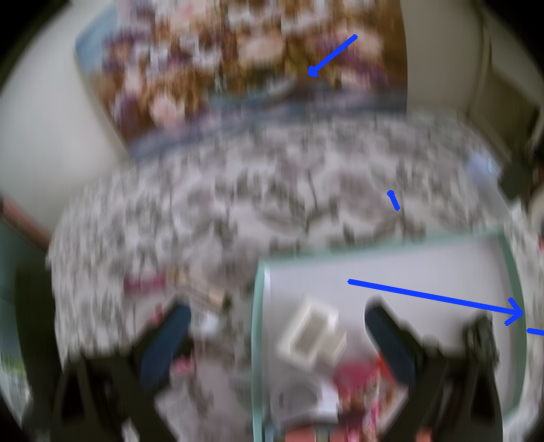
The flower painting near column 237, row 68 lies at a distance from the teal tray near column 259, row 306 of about 13.7 in.
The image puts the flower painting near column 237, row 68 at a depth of 9.9 in.
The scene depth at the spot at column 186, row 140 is 14.3 in.
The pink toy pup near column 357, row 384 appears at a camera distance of 4.4 in.
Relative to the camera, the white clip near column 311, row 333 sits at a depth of 5.9 in.
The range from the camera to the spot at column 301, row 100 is 11.7 in.
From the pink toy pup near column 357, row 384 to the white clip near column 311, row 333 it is 2.2 in.
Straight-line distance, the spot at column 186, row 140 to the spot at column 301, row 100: 9.3 in.
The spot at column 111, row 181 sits 16.5 in from the camera.
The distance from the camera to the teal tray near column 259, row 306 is 6.9 in.
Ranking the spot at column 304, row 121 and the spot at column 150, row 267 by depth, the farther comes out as the spot at column 304, row 121.
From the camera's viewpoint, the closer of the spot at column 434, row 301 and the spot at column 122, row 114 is the spot at column 434, row 301.
